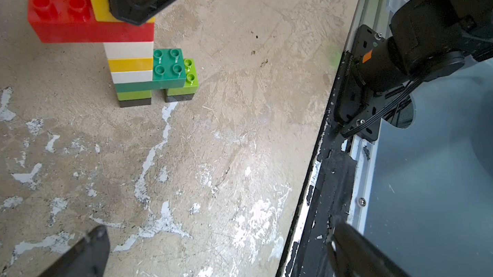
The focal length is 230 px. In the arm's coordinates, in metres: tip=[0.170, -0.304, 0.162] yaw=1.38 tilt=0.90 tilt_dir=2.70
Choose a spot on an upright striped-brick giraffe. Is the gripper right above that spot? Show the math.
Upright striped-brick giraffe: pixel (130, 62)
Where the gripper would land: (179, 221)
Error right in the picture ≈ -0.055 m
Error up in the picture ≈ 0.105 m
Picture right, in the arm's axes = (cos(yaw), sin(yaw)) = (cos(1.38), sin(1.38)) = (0.190, 0.982)
Picture up, in the arm's axes = (-sin(yaw), cos(yaw)) = (-0.982, 0.190)
Move = error right × picture right + error up × picture up = -0.055 × (0.190, 0.982) + 0.105 × (-0.982, 0.190) = (-0.114, -0.034) m
Target = tip + move = (0.170, -0.304) + (-0.114, -0.034) = (0.056, -0.338) m
Length of the move = √((-0.114)² + (-0.034)²) = 0.119 m
Lined up (within 0.02 m)? 0.119 ≥ 0.02, so no
